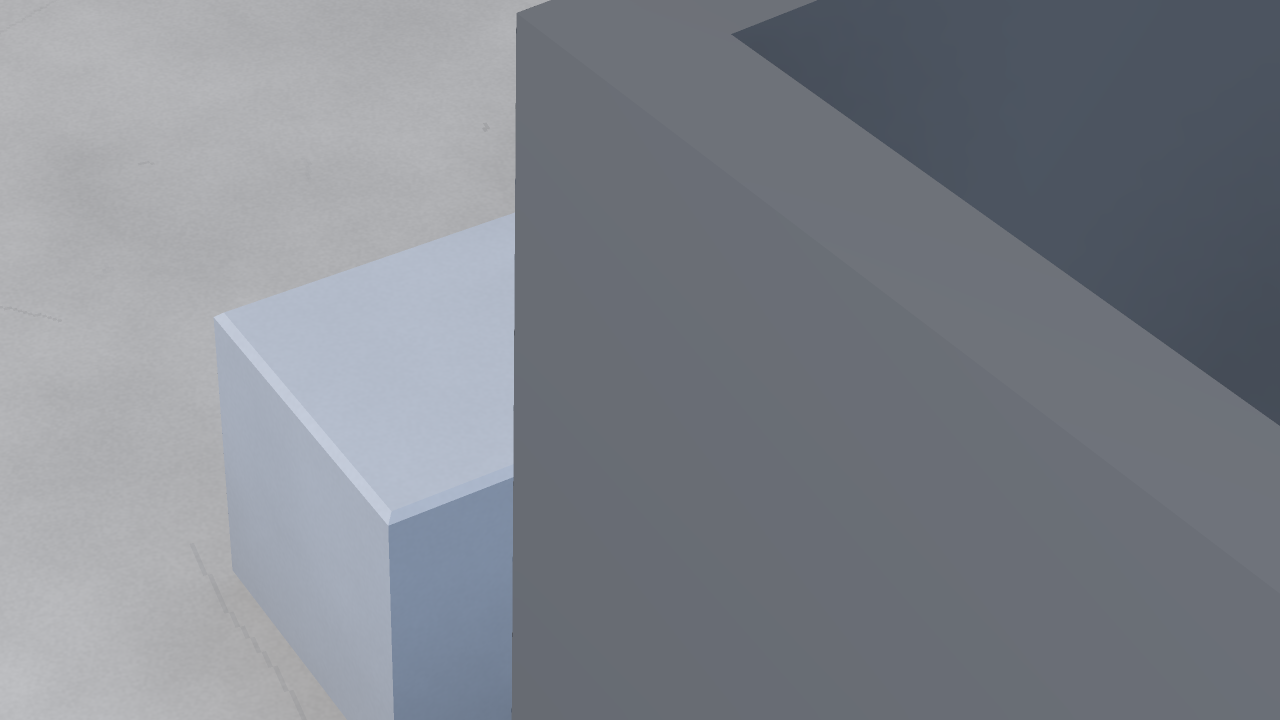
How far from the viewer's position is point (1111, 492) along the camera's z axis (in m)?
0.209

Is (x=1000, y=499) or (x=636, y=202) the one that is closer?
(x=1000, y=499)

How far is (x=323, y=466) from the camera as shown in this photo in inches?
15.48

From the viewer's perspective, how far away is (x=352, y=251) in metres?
0.507

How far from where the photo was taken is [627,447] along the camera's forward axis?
0.264 meters

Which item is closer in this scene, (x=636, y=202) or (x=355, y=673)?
(x=636, y=202)

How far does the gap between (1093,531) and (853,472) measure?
28 millimetres

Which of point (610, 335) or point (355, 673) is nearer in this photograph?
point (610, 335)

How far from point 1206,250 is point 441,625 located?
12.7cm

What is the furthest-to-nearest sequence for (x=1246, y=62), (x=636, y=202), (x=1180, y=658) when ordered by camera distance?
(x=1246, y=62), (x=636, y=202), (x=1180, y=658)

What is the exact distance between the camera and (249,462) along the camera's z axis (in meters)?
0.419

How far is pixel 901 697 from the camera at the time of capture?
0.242 metres

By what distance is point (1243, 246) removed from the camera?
322 millimetres

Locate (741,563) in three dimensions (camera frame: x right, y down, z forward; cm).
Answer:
(0.9, 1.8, 25.6)

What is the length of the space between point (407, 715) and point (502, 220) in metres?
0.075

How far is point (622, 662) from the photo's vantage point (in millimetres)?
281

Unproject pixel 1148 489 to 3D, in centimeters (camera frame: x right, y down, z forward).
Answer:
(3.6, 0.9, 20.6)

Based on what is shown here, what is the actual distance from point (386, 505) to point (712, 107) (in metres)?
0.150

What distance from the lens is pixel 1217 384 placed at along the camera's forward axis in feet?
0.707

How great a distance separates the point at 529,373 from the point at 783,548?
37 millimetres

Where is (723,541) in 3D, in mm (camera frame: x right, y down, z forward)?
(7, 16, 257)

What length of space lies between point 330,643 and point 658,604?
152 mm

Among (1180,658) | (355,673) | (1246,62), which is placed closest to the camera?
(1180,658)
